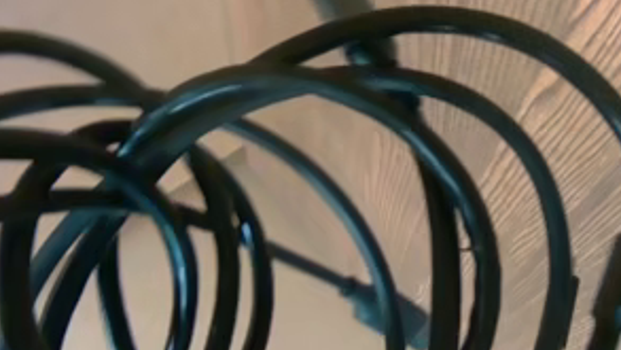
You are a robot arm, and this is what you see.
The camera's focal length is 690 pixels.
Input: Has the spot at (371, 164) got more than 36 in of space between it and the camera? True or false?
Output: false
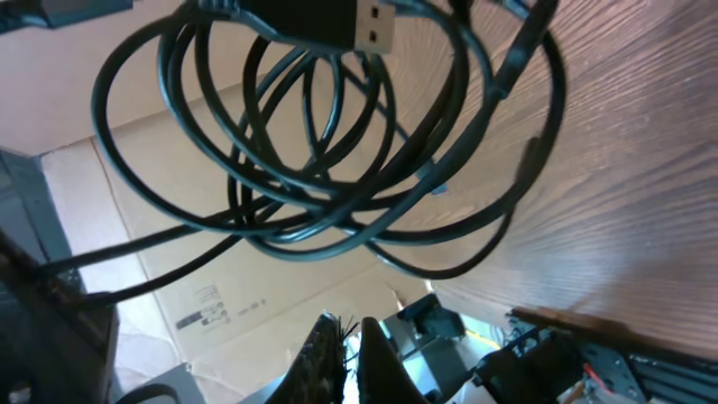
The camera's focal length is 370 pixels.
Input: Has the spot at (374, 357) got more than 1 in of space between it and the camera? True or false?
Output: true
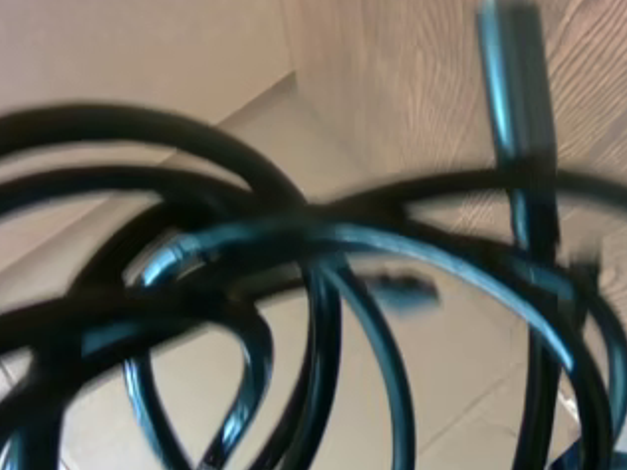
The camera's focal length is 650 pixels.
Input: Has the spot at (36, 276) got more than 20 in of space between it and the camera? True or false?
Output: true
